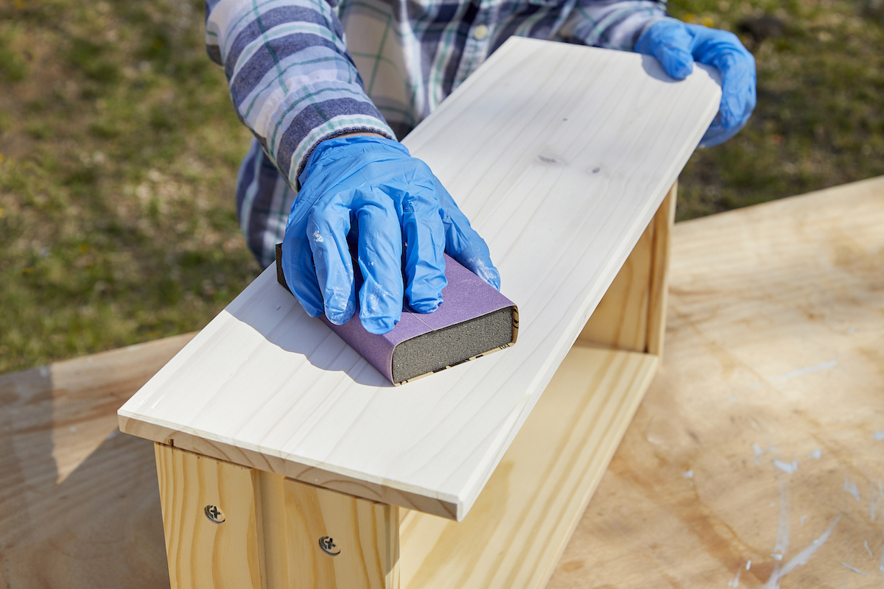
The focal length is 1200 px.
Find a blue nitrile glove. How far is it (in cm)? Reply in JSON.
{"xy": [381, 238], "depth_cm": 65.6}
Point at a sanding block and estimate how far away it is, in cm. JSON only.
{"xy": [435, 330], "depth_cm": 63.3}
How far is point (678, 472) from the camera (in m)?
0.91
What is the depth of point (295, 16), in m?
0.83
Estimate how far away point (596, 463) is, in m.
0.90
